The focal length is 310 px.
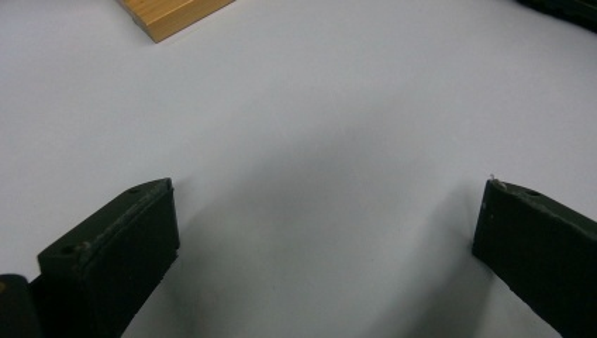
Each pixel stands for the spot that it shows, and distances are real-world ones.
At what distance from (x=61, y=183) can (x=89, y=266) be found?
0.077m

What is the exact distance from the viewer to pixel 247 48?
0.139m

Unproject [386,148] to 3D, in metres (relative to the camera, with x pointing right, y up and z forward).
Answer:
(0.034, 0.008, 0.118)

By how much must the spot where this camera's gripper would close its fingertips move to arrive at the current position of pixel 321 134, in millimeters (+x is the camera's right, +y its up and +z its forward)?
(-1, 21, 7)

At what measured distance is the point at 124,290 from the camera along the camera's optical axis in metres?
0.065

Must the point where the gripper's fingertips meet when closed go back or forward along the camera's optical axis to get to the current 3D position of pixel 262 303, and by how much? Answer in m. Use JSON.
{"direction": "back", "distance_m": 0.019}

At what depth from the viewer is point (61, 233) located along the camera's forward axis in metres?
0.101

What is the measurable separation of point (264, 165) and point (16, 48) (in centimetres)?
13.2

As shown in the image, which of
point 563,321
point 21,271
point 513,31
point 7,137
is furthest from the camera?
point 513,31

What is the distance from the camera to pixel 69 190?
0.364 feet

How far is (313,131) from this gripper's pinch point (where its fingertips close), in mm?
24

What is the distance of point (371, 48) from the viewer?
0.139 meters

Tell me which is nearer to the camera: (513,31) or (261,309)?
(261,309)

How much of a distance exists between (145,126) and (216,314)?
77 mm

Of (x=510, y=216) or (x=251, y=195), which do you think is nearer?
(x=510, y=216)

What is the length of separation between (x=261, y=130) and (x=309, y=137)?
1.9 centimetres

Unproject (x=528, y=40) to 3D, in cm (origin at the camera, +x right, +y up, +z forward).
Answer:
(10.7, 6.0, 14.1)

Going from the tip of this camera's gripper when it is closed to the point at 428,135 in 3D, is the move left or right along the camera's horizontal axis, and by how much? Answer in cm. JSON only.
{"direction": "right", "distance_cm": 4.1}

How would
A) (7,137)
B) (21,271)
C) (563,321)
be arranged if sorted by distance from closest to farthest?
1. (563,321)
2. (21,271)
3. (7,137)

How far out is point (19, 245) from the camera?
10.3 cm

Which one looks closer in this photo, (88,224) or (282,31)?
(88,224)

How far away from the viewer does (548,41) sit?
5.53 inches

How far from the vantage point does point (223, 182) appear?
0.112m

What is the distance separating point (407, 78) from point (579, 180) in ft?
0.242

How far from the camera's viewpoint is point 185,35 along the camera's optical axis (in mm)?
143

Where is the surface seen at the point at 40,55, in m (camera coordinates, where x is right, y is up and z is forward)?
(-0.118, 0.052, 0.139)

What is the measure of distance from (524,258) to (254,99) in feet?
0.341
